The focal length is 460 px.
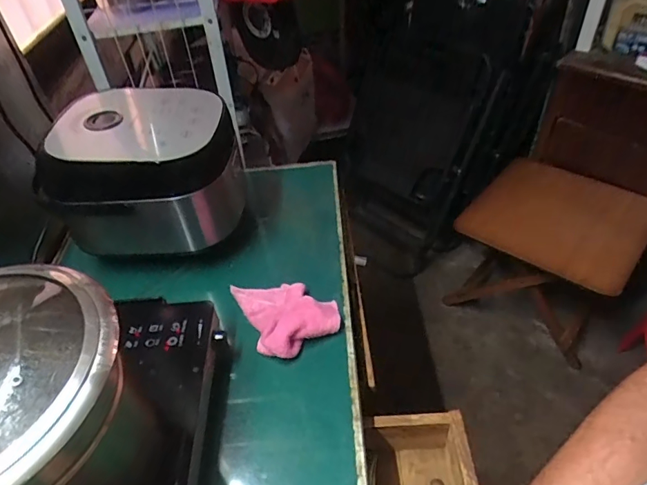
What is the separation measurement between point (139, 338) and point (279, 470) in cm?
28.7

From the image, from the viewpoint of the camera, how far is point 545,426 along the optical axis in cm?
148.3

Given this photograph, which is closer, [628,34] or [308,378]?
[308,378]

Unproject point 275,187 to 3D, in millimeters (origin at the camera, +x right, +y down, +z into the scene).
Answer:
(-133, -151, 1248)

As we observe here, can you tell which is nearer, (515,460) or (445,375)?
(515,460)

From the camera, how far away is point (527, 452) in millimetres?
1420

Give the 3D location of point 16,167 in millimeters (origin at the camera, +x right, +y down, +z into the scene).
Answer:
(-568, -138, 831)

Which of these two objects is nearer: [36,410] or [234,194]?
[36,410]

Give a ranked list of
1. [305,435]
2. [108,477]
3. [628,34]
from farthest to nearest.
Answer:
[628,34]
[305,435]
[108,477]

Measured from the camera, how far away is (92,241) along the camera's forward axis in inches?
33.07

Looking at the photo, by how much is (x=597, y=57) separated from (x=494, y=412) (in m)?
1.281

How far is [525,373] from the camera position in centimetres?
165.8

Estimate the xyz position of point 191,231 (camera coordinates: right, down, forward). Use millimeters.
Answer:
(-245, -20, 841)

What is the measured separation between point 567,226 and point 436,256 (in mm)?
757

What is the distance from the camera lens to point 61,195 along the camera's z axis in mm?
772

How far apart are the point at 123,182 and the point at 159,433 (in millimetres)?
408

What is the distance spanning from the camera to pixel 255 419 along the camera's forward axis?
0.639 m

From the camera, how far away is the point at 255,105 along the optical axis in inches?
66.55

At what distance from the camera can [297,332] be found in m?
0.717

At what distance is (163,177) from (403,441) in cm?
58.9

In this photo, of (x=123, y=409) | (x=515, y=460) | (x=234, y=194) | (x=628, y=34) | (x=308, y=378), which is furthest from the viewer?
(x=628, y=34)

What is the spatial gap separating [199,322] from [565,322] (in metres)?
1.521

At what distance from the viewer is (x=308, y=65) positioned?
174.4 centimetres
